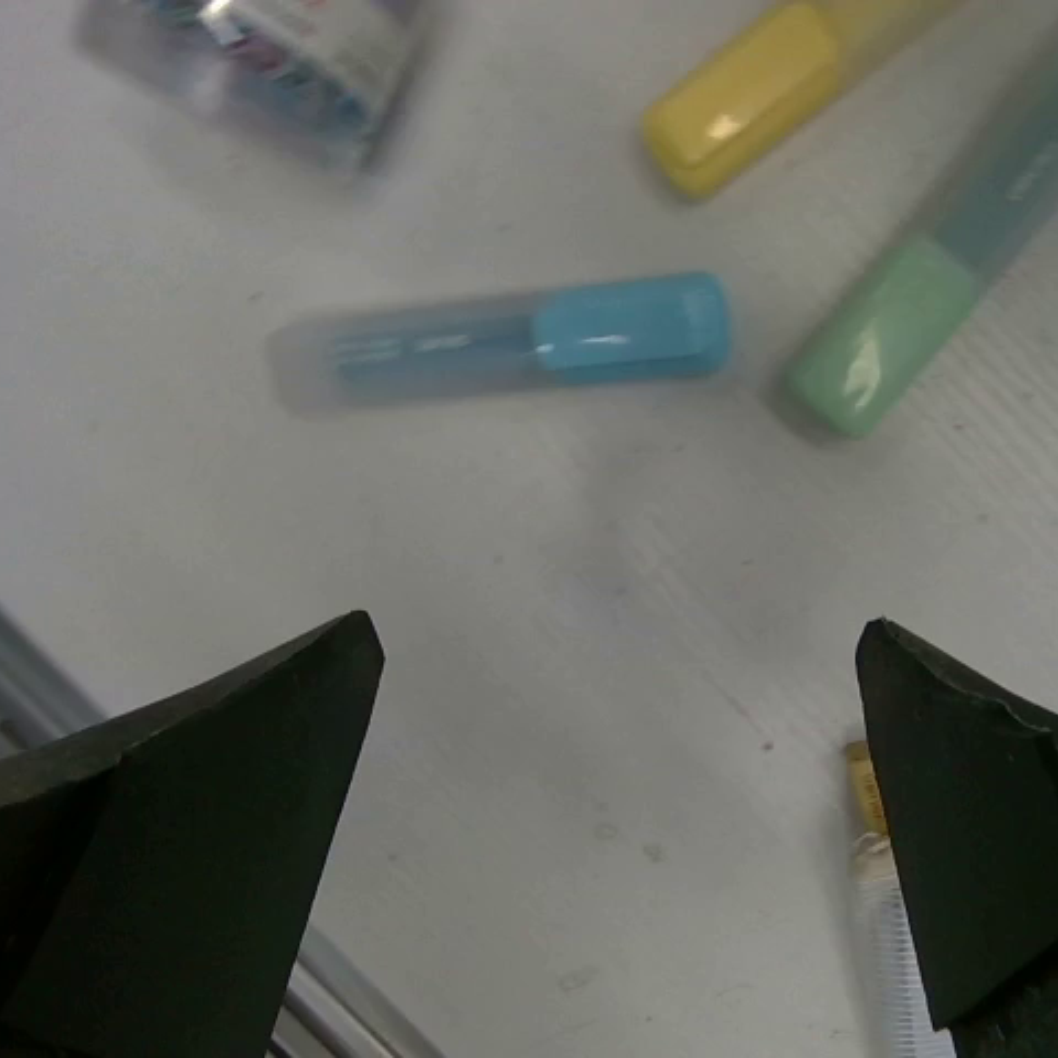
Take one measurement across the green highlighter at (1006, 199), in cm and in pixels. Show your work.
Real size ≈ 2.2 cm
Edges: (964, 165), (1039, 227)
Size in the image = √((1039 − 964)² + (227 − 165)²) = 97 px
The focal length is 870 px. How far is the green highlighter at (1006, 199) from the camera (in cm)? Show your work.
Depth = focal length × real size / size in the image = 870 × 2.2 / 97 = 19.7 cm
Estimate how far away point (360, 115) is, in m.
0.189
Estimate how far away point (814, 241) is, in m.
0.207
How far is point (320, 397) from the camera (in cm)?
23.4
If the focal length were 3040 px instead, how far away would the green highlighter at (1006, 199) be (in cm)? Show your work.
Depth = focal length × real size / size in the image = 3040 × 2.2 / 97 = 68.9 cm
